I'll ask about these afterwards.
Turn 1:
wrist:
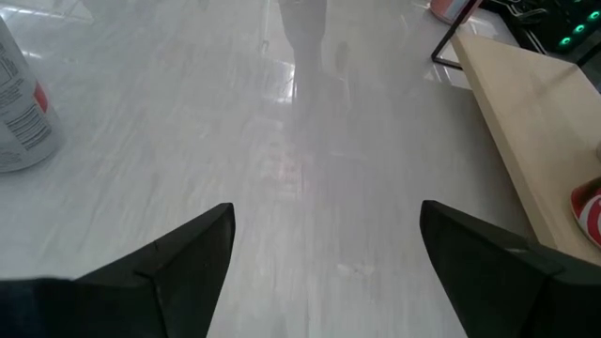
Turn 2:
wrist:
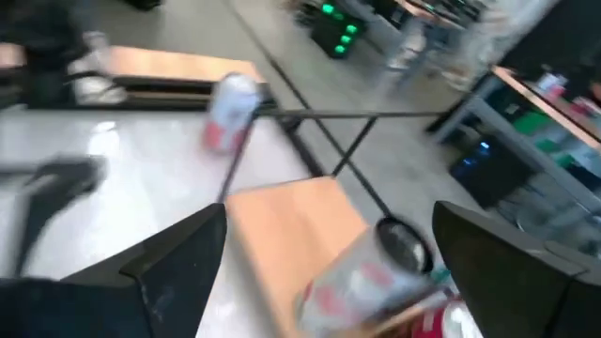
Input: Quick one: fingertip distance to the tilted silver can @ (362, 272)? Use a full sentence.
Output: The straight-line distance between the gripper tips and the tilted silver can @ (362, 272) is 5.9 in.
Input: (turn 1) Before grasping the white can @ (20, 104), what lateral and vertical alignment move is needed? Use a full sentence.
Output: Before approaching the white can @ (20, 104), the arm must first move 6.4 in to the left and 1.3 in up.
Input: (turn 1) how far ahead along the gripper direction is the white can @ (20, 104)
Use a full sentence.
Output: Along where the gripper points, the separation between its tips and the white can @ (20, 104) is 2.7 in.
